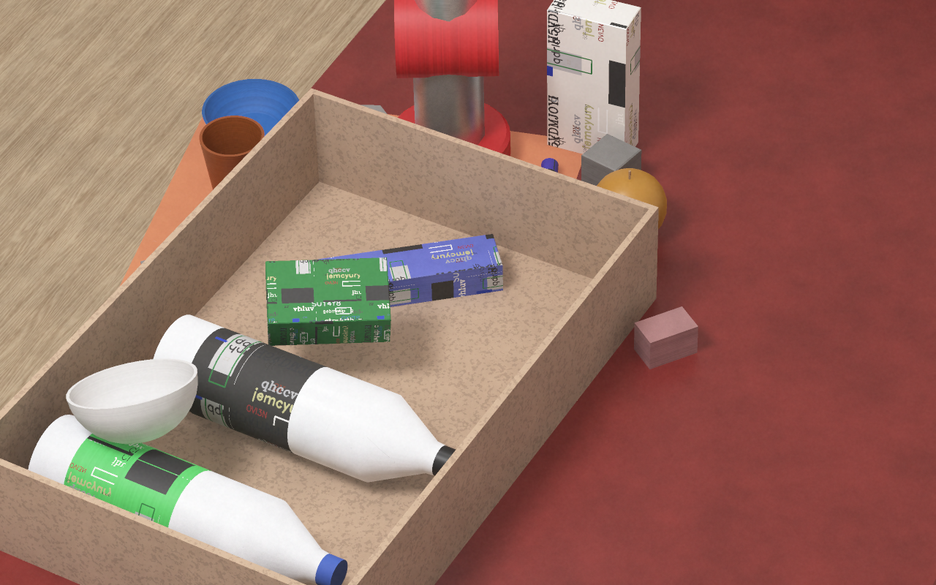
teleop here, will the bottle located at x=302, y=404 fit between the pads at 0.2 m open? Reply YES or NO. YES
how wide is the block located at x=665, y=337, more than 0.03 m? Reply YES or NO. YES
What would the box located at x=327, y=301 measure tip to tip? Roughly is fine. About 0.1 m.
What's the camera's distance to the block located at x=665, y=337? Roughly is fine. It's 3.1 m away.
